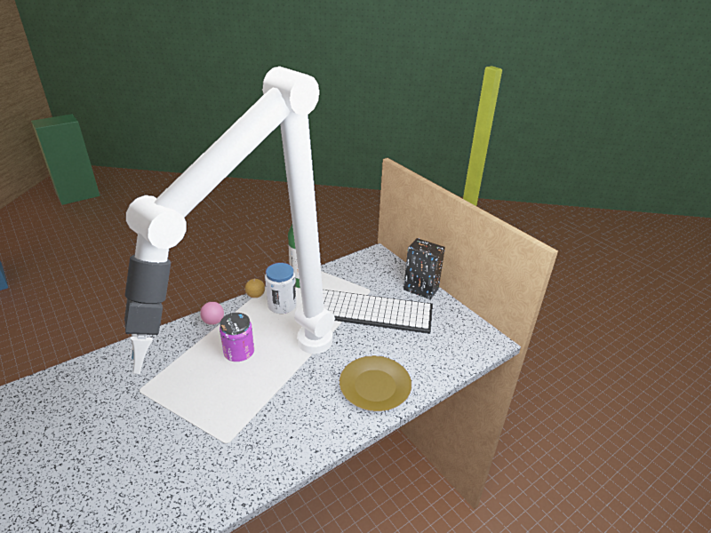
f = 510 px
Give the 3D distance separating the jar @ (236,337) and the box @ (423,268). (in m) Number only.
0.60
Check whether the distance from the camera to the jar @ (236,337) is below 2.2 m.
Yes
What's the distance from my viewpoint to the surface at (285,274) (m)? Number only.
1.47
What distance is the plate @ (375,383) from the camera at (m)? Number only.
1.32
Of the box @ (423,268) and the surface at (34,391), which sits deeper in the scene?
box @ (423,268)
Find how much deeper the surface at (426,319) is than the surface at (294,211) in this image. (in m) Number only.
0.37
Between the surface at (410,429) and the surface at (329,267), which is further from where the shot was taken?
surface at (410,429)
